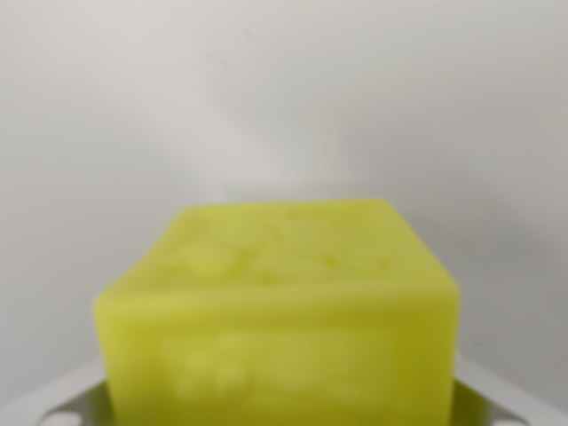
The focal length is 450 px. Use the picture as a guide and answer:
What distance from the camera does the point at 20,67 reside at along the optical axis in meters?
0.138

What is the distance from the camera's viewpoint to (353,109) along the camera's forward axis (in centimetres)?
13.9

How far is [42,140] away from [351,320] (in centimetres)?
11.9

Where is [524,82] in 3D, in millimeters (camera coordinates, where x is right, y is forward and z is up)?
(70, 135, 39)

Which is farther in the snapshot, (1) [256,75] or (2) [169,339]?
(1) [256,75]

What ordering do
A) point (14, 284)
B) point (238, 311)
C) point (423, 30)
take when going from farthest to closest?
point (14, 284)
point (423, 30)
point (238, 311)

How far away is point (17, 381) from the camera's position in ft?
0.541

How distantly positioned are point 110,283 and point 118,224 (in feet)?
0.071

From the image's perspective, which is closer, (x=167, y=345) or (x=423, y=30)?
(x=167, y=345)

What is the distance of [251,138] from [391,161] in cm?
4.5

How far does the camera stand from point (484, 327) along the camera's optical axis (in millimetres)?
155

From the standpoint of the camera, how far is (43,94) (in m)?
0.140

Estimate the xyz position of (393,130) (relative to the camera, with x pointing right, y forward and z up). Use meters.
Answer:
(0.032, 0.140, 0.026)

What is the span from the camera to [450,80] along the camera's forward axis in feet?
0.445

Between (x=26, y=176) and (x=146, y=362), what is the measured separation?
3.92 inches

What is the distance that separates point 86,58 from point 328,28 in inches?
2.89

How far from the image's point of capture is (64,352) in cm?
16.2

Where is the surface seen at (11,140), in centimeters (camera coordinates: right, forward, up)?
(-8.8, 14.3, 2.3)

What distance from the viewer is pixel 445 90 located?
0.447 feet

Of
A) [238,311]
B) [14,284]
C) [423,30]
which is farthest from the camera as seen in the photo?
[14,284]

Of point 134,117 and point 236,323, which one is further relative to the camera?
point 134,117

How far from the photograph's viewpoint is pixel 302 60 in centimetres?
13.5

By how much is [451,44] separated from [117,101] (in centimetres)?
10.2
